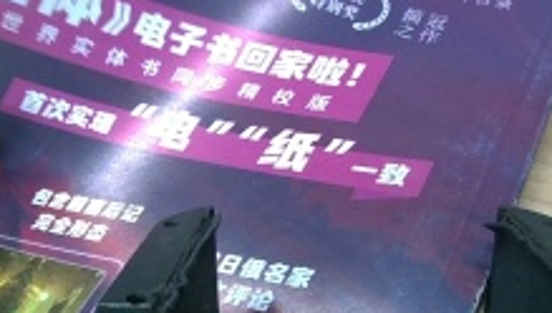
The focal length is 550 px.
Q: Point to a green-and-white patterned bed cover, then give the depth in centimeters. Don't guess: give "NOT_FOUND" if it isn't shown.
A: NOT_FOUND
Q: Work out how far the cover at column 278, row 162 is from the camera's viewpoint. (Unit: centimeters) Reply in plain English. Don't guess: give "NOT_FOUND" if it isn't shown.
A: It's roughly 13.5 cm from the lens.
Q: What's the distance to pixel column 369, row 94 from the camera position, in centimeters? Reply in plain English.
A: Around 14.2 cm.
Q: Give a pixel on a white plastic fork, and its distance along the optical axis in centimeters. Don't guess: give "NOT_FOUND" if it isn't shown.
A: NOT_FOUND
